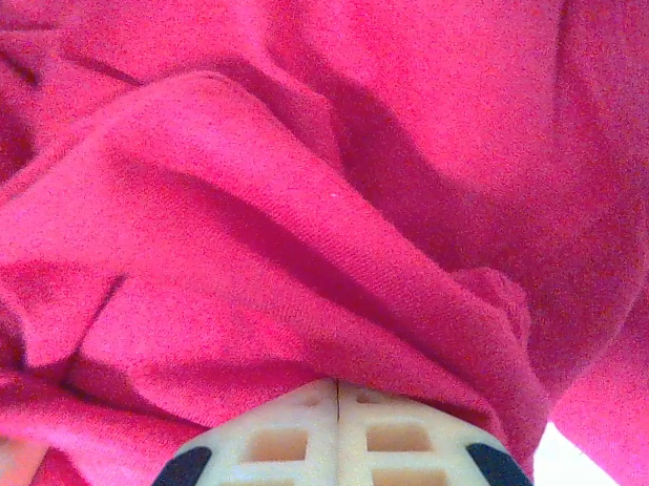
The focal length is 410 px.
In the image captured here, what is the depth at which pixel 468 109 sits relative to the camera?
0.10 meters

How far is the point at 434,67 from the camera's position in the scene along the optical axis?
9.9 cm

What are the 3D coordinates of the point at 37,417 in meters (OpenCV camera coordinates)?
(-0.068, 0.041, 0.097)

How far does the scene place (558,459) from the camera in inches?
5.75

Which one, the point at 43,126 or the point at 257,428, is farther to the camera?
the point at 43,126

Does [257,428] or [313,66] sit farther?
[313,66]

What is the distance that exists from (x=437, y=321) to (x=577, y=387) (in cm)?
8.1

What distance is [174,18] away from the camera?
10.6 centimetres

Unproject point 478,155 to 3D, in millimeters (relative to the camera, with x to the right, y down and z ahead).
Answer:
(38, -21, 100)

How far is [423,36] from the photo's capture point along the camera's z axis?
0.323ft

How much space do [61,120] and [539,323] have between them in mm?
137

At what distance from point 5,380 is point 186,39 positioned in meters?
0.10

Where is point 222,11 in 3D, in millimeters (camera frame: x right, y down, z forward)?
(-26, -59, 103)

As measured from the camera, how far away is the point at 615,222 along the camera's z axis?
0.314 ft

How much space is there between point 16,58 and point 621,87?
0.514ft

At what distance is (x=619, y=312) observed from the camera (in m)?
0.10

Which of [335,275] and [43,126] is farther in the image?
[43,126]

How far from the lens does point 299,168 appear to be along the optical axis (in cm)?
8.1

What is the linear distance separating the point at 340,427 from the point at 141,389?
56 millimetres

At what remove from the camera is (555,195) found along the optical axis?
99 mm

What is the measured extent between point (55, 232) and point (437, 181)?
0.09 m
